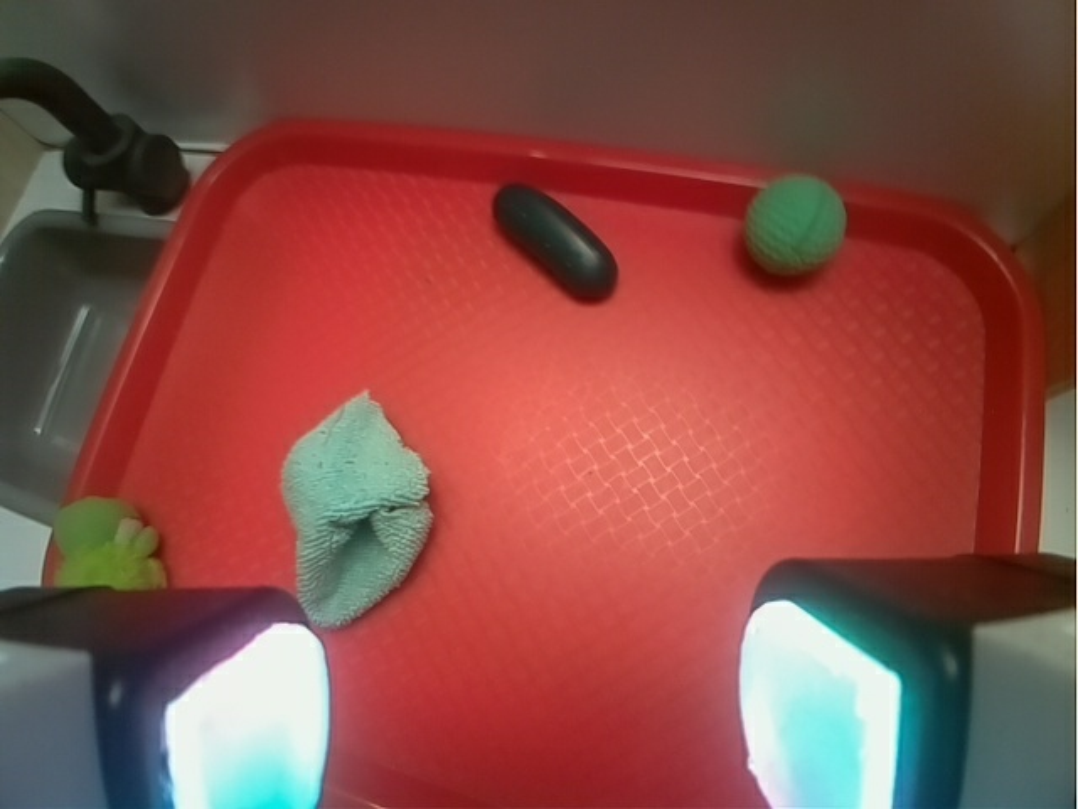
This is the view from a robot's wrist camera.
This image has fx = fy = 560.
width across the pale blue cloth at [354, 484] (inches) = 2
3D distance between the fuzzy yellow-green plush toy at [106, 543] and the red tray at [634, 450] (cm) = 23
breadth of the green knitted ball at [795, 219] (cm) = 4
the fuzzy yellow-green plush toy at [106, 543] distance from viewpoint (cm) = 23
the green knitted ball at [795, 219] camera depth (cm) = 21
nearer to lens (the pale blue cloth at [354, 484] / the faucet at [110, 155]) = pale blue cloth
